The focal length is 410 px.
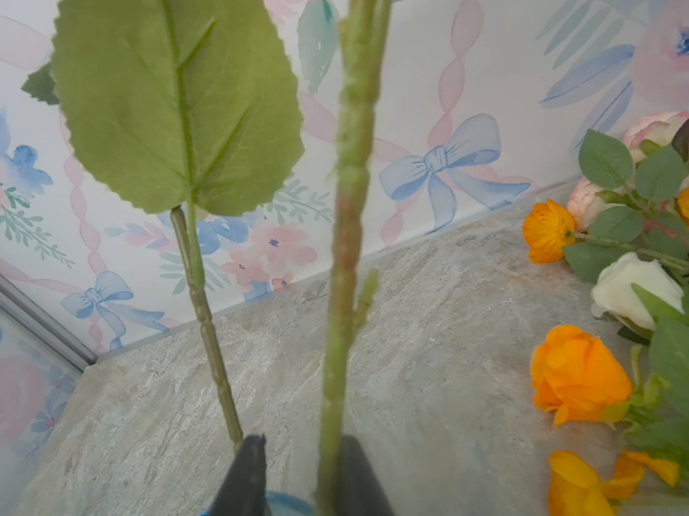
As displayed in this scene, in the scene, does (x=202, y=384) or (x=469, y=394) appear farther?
(x=202, y=384)

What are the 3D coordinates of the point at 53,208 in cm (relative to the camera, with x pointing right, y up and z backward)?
(-41.5, 6.7, -53.4)

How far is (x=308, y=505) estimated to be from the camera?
5.29 inches

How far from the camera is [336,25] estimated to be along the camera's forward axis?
0.41 metres

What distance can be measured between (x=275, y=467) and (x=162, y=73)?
37.9cm

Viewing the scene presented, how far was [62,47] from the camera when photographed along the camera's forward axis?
10.1 cm

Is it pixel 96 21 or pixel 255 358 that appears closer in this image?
pixel 96 21

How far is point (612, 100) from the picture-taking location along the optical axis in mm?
457

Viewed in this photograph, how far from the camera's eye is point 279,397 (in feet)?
1.51

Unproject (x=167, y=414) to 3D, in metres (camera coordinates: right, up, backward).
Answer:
(-0.230, -0.187, -0.519)

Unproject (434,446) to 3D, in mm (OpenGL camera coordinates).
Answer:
(71, -143, -358)

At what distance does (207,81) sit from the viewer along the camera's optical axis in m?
0.11

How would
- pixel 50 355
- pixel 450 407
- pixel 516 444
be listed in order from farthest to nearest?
1. pixel 50 355
2. pixel 450 407
3. pixel 516 444

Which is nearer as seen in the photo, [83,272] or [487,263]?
[487,263]

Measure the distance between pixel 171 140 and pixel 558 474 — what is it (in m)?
0.29

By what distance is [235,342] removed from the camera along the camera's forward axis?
55.6 cm

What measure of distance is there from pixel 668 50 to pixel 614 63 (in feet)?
0.15

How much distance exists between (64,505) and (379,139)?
1.867ft

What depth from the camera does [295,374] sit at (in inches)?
18.63

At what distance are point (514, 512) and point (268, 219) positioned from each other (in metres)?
0.39

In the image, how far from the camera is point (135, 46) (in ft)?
0.35

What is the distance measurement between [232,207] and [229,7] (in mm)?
56

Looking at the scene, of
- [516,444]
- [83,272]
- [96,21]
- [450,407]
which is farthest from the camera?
[83,272]
